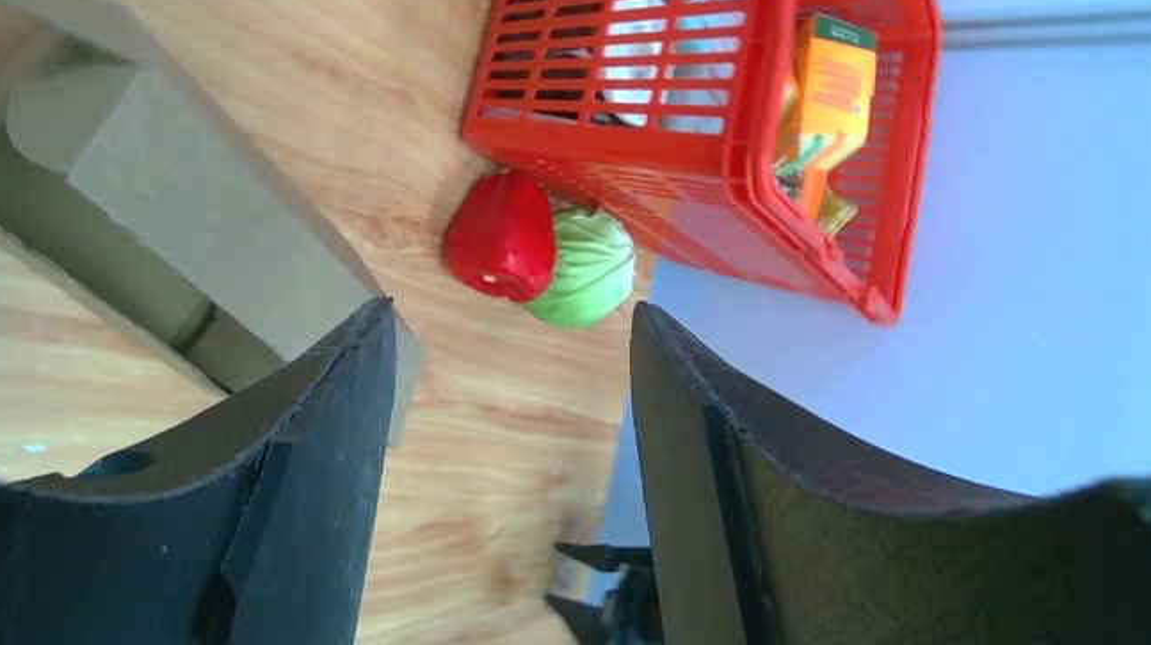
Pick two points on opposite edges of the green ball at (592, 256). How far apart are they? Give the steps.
Physical size ≈ 9.4 cm
Edges: (568, 327), (607, 213)
Size in the image = √((607 - 568)² + (327 - 213)²) = 120 px
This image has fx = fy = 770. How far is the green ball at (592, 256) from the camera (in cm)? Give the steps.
Distance = focal length · physical size / size in the image = 770 · 9.4 / 120 = 60.3 cm
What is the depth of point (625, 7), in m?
0.499
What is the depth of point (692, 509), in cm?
9.7
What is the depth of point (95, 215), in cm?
35.8
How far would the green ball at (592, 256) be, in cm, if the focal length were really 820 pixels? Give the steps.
Distance = focal length · physical size / size in the image = 820 · 9.4 / 120 = 64.2 cm
